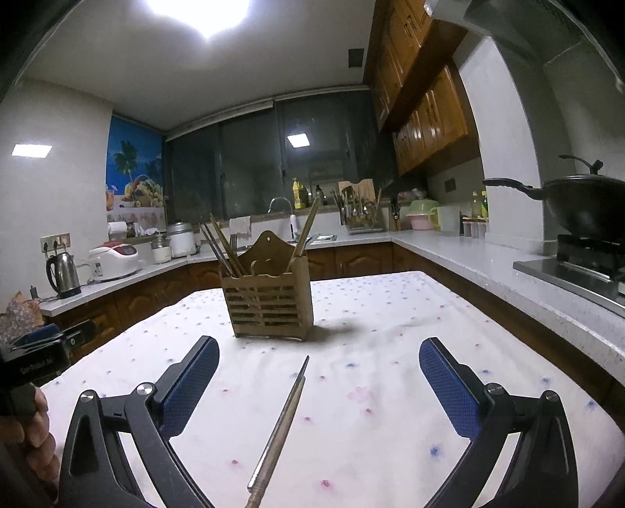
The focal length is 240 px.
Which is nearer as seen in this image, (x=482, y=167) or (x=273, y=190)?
(x=482, y=167)

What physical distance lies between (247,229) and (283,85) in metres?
1.419

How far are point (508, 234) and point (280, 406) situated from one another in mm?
890

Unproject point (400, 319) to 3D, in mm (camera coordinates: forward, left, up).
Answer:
(403, -147, -91)

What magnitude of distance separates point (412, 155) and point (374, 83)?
0.837 meters

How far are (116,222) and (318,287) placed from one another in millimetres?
1787

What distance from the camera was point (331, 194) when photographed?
2.022 metres

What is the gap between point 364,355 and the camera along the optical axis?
0.320m

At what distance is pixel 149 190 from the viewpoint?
6.258 feet

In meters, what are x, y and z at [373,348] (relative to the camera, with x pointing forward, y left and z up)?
(0.333, -0.081, -0.117)

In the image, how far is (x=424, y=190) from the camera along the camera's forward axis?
1.905 m

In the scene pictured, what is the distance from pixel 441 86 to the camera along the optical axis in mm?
782

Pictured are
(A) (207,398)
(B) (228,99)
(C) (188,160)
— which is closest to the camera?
(A) (207,398)

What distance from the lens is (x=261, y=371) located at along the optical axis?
0.305 m

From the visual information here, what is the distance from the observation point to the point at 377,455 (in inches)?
5.96

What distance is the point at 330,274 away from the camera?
148.8 centimetres

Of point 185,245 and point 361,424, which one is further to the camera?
point 185,245
